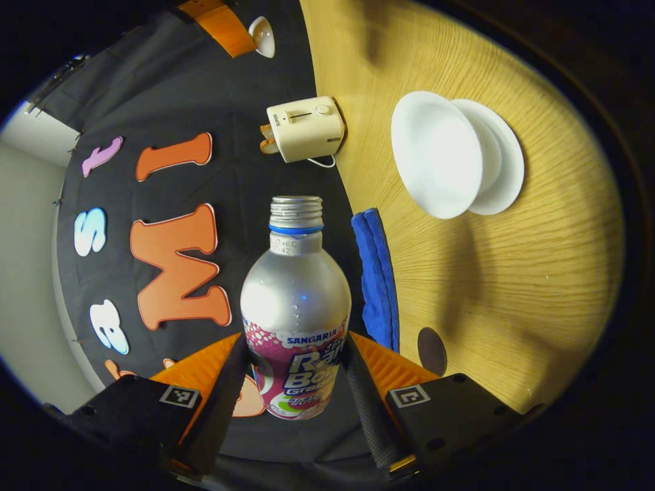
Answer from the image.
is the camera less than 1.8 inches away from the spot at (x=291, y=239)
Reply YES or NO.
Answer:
NO
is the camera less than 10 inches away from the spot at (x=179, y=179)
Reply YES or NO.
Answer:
NO
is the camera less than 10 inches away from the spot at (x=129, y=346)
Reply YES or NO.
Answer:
NO
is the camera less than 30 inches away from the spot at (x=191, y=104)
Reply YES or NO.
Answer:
YES
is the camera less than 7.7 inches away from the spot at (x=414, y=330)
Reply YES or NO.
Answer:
NO
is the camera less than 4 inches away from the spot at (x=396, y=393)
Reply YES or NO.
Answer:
YES
